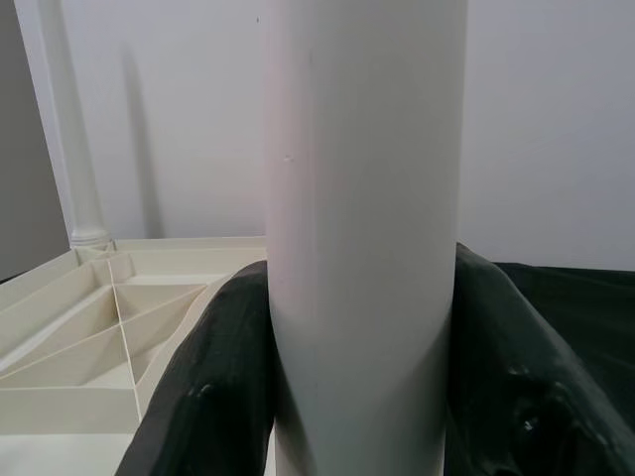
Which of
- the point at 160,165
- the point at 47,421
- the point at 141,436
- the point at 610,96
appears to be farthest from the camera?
the point at 160,165

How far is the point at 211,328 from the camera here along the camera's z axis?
0.062m

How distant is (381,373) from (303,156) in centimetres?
3.7

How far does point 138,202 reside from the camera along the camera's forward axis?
63.1 centimetres

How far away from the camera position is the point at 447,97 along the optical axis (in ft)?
0.203

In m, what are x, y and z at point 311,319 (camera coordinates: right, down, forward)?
(-0.001, 0.014, 0.064)

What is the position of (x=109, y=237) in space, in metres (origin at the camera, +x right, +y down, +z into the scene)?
(-0.276, 0.006, 0.533)

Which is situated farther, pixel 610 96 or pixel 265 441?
pixel 610 96

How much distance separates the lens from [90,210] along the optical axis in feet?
1.686

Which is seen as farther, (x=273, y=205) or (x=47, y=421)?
(x=47, y=421)

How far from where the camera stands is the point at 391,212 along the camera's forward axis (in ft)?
0.198

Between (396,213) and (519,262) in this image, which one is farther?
(519,262)

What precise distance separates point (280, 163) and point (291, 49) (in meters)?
0.017

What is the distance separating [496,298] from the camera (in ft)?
0.209

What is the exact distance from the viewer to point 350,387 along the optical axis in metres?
0.065

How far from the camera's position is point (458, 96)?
2.52 inches

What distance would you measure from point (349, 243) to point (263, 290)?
0.020 meters

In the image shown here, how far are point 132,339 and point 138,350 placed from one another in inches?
0.53

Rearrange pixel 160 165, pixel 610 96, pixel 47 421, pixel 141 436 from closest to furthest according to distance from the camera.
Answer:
pixel 141 436 < pixel 47 421 < pixel 610 96 < pixel 160 165

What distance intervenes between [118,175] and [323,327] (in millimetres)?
645

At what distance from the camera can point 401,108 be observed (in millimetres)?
59

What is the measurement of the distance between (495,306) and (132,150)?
636mm

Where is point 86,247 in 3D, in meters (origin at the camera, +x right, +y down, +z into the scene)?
(-0.293, 0.018, 0.509)
